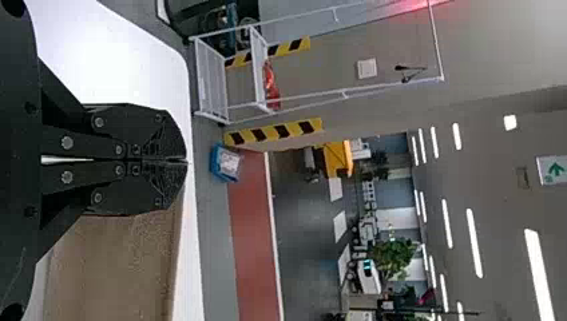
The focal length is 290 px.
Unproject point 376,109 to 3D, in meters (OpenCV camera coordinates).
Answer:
(0.626, -0.340, 1.954)

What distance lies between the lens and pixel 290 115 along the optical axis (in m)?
2.14

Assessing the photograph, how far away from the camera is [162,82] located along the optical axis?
53.7cm

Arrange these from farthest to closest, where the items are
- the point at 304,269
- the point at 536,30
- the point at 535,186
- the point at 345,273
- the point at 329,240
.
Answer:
the point at 345,273
the point at 329,240
the point at 304,269
the point at 535,186
the point at 536,30

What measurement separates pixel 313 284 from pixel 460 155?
3.94m

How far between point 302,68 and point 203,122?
83.1 centimetres

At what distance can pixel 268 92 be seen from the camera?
198.1 cm

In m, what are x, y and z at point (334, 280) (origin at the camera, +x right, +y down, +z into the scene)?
(1.049, 2.474, 5.904)

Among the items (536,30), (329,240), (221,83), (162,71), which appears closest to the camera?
(162,71)

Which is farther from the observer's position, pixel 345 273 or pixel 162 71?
pixel 345 273

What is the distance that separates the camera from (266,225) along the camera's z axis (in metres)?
3.03

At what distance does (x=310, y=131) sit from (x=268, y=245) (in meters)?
1.43

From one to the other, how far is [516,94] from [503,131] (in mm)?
2417

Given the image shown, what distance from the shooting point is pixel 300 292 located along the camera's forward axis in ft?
12.44

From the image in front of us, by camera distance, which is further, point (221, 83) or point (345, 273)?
point (345, 273)

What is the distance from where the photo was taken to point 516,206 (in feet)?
11.72

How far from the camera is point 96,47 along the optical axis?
0.42m

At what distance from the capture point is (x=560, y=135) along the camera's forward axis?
99.76 inches

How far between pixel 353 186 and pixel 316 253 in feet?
22.14

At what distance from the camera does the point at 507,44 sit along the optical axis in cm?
172.5

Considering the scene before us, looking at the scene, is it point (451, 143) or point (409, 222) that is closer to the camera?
point (451, 143)

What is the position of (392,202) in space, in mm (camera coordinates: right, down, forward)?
(5487, 2186, 14575)

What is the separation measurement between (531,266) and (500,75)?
2915 millimetres
